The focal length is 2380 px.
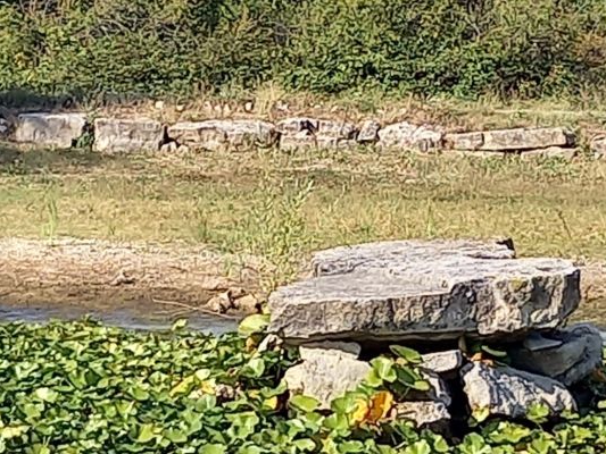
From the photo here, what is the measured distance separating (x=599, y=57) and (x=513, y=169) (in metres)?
8.26

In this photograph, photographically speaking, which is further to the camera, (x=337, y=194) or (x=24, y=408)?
(x=337, y=194)

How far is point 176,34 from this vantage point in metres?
28.4

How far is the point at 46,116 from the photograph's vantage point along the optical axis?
22.7 meters

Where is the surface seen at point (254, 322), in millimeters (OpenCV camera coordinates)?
(-163, 322, 7983)

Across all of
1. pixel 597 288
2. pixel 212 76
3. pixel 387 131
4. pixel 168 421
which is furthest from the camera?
pixel 212 76

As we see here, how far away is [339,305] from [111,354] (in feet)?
5.75

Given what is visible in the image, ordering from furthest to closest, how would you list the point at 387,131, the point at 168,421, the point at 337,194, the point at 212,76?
the point at 212,76
the point at 387,131
the point at 337,194
the point at 168,421

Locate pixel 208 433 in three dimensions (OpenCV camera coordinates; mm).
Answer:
(-281, 615, 7108)

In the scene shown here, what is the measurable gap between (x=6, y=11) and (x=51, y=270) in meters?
16.5

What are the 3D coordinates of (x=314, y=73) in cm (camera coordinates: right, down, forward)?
(13, -173, 2674)

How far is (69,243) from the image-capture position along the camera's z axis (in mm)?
14291

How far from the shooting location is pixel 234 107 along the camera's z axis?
2343cm

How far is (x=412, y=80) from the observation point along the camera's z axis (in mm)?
26597

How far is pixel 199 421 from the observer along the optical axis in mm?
7176

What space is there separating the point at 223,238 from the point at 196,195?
3303mm

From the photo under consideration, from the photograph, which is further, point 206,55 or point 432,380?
point 206,55

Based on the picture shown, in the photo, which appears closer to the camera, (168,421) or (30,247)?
(168,421)

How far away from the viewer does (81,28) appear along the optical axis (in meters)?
28.8

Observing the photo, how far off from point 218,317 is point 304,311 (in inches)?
178

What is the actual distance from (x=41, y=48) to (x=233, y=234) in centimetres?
1452

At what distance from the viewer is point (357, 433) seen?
23.4 feet

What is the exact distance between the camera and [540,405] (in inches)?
297
